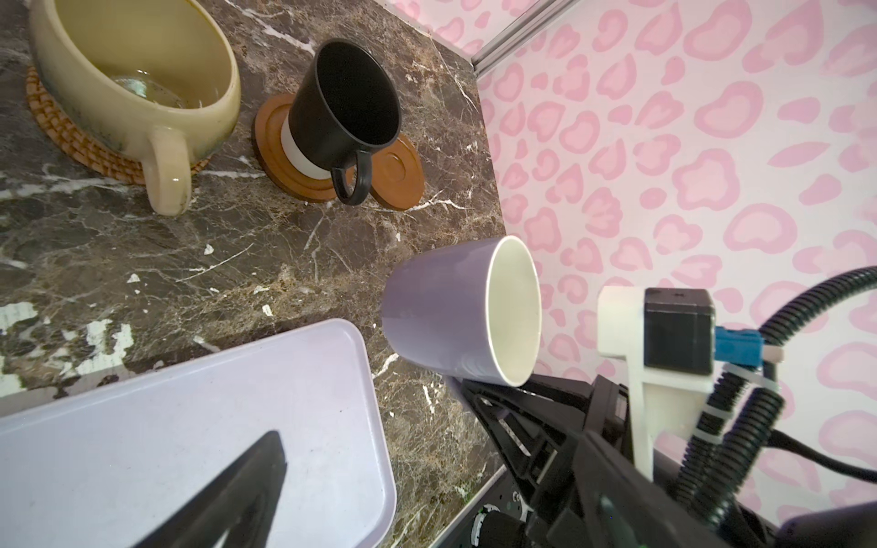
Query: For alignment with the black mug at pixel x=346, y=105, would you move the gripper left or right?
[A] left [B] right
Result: A
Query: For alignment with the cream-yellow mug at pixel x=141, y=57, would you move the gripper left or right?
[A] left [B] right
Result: A
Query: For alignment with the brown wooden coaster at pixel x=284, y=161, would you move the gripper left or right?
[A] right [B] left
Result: B
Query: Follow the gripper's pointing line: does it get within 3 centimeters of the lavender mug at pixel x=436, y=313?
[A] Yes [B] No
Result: A
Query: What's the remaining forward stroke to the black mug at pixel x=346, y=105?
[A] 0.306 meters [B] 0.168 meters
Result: A
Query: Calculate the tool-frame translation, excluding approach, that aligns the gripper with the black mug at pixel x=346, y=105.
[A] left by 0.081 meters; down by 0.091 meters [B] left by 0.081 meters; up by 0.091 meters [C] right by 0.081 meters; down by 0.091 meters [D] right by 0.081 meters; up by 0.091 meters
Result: B
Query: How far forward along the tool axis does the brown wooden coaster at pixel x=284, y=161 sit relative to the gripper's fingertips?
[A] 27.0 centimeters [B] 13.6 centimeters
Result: A
